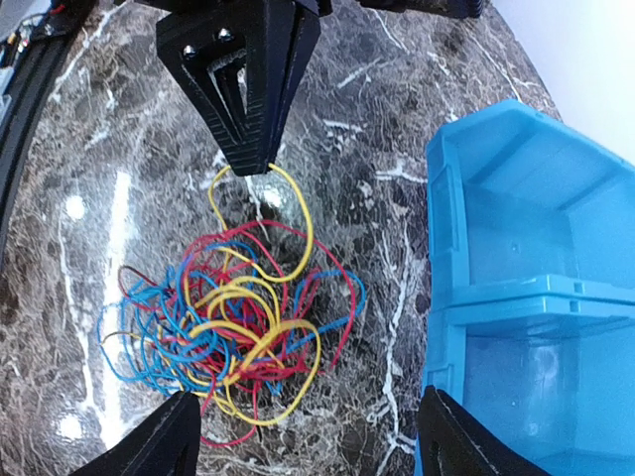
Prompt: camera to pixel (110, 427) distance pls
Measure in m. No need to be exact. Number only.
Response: 0.20

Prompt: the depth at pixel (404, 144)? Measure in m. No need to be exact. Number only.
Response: 0.32

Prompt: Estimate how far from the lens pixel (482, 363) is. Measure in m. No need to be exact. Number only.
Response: 0.26

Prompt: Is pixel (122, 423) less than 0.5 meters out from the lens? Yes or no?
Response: yes

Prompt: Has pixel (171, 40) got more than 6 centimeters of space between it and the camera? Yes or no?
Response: yes

